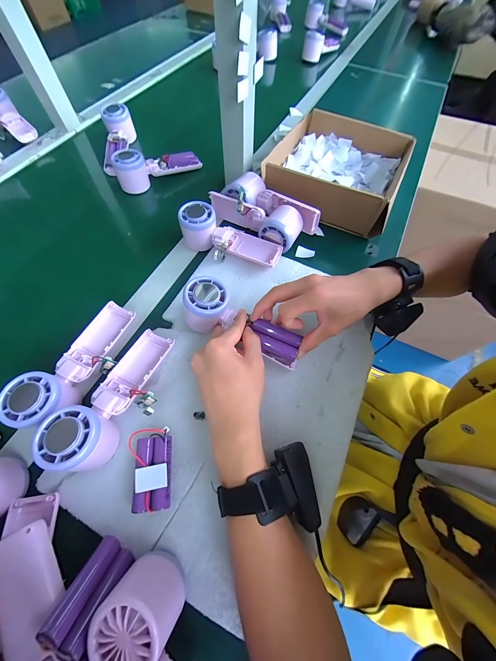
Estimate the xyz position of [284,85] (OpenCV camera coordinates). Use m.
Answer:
(0.116, -0.793, 0.813)

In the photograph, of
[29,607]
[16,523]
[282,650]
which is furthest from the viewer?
[16,523]

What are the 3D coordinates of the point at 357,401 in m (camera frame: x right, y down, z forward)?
(0.134, 0.087, 0.308)

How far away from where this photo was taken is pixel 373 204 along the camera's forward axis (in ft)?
1.262

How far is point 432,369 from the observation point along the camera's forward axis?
1.125 metres

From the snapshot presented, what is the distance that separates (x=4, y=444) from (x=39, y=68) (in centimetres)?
66.2

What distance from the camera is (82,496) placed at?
25.6 centimetres

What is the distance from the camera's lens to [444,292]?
360mm

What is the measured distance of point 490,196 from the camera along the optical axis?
0.650 m

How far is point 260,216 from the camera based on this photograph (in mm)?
401

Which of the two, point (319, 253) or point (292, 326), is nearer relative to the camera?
point (292, 326)

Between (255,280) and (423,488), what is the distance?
324 millimetres

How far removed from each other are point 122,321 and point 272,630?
1.090 ft

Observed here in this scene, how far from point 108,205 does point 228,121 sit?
48.0cm

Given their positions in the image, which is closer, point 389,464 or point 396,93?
point 389,464

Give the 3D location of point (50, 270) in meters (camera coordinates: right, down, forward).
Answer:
(-0.556, -0.170, 0.708)

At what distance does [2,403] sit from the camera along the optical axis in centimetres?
25.0

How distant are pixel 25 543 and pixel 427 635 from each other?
484 millimetres

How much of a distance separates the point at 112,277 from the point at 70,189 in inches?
10.30

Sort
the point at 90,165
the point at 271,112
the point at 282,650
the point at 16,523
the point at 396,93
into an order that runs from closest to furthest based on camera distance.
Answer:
the point at 282,650, the point at 16,523, the point at 90,165, the point at 396,93, the point at 271,112

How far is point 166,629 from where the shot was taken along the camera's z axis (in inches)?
7.76

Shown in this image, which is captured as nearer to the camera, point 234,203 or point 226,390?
point 226,390

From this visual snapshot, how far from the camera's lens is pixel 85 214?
26.93 inches
